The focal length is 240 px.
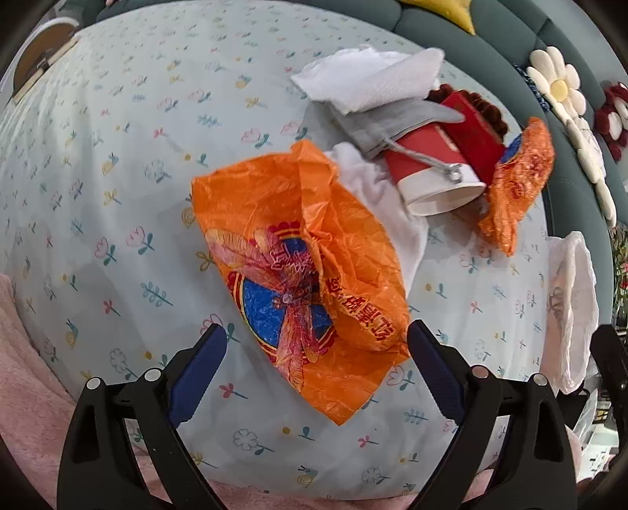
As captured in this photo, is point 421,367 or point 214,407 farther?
point 214,407

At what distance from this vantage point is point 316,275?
12.6cm

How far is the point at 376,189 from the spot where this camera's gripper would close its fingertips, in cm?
9.3

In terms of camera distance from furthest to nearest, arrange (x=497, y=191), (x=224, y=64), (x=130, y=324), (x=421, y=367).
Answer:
1. (x=224, y=64)
2. (x=497, y=191)
3. (x=130, y=324)
4. (x=421, y=367)

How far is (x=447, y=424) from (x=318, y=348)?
0.452ft

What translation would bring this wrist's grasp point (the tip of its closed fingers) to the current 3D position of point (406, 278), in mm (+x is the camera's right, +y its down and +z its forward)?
(61, -19, 21)

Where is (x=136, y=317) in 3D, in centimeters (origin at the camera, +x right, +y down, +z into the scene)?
(-11.1, 3.9, 11.7)

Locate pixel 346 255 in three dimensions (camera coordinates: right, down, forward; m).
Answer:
(0.017, 0.001, 0.128)

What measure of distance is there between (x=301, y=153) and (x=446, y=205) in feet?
0.43

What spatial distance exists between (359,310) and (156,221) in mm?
135

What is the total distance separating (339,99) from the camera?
0.476 ft

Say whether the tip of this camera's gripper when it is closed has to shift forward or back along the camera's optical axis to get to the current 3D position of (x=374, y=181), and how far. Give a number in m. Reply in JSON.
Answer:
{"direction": "forward", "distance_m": 0.024}

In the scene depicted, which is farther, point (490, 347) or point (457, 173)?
point (490, 347)

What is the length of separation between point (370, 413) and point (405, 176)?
0.518 feet

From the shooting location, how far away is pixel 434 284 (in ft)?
0.53

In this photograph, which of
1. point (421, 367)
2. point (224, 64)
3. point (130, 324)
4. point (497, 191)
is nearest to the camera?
point (421, 367)

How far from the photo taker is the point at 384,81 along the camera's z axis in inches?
5.30

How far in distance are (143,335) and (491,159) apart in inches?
11.17

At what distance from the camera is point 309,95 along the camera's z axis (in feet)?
0.59

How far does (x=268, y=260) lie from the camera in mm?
123

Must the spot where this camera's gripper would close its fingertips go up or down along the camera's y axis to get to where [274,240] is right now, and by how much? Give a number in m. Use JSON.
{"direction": "up", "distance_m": 0.042}

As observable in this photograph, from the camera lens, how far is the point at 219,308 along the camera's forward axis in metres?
0.13

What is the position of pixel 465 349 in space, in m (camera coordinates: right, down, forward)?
(0.119, 0.075, 0.155)

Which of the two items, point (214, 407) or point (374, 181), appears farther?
point (374, 181)

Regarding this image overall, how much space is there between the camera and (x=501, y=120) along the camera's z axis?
14.5cm

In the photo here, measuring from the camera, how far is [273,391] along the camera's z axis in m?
0.12
